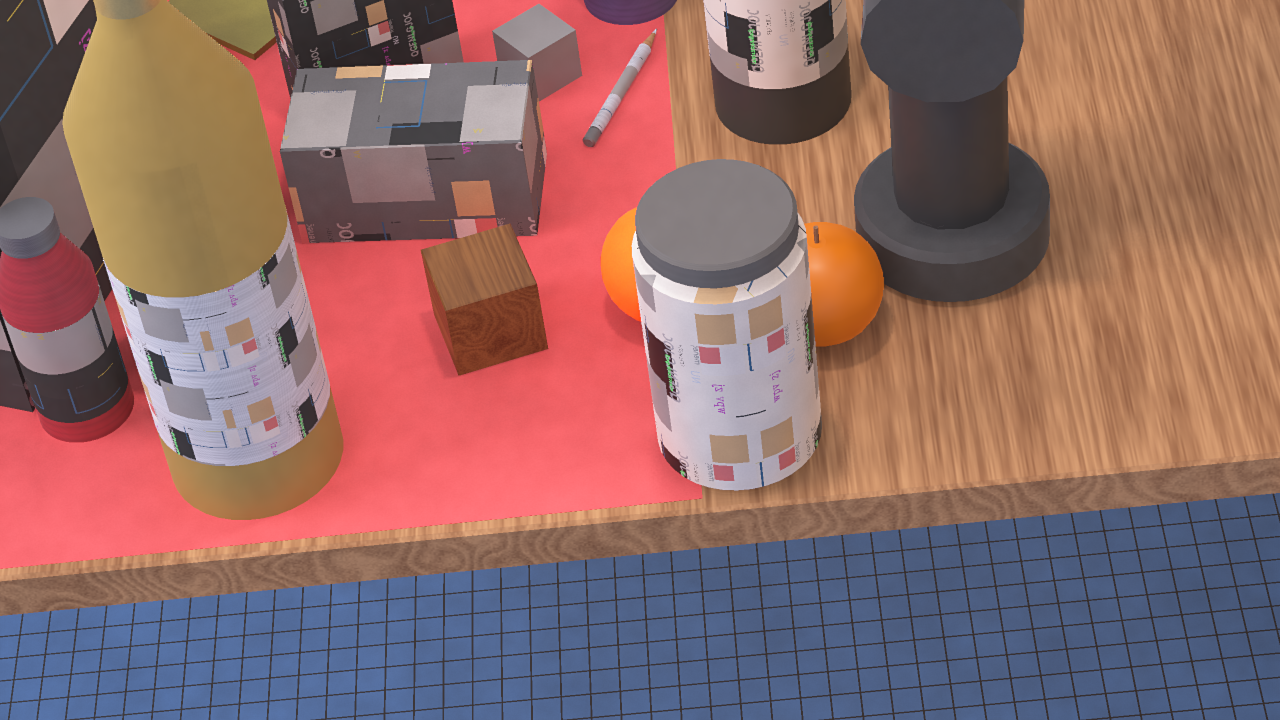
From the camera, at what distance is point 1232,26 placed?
1.672m

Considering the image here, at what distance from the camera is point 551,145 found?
165.9 centimetres

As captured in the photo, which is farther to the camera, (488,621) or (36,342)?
(488,621)

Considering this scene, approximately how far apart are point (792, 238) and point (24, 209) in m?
0.379

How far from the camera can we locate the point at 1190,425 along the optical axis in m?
1.467

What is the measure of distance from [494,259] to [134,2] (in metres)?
0.296

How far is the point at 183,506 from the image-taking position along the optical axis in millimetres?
1496

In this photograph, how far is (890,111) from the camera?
4.956ft

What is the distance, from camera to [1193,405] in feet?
4.844

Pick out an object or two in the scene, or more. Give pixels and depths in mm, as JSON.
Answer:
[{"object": "pen", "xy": [618, 91], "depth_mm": 1674}, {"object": "cube", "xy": [541, 47], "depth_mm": 1666}]

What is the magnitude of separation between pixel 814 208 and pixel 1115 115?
175 millimetres

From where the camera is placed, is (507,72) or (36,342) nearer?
(36,342)

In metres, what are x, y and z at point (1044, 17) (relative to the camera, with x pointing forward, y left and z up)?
(1.693, -0.228, 0.193)

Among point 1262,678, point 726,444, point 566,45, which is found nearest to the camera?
point 726,444

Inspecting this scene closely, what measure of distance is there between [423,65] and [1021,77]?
1.085ft

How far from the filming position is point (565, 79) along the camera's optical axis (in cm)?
169.0

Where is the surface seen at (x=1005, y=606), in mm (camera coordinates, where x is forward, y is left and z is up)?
(2222, -270, -182)

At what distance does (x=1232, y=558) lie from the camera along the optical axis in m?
2.232
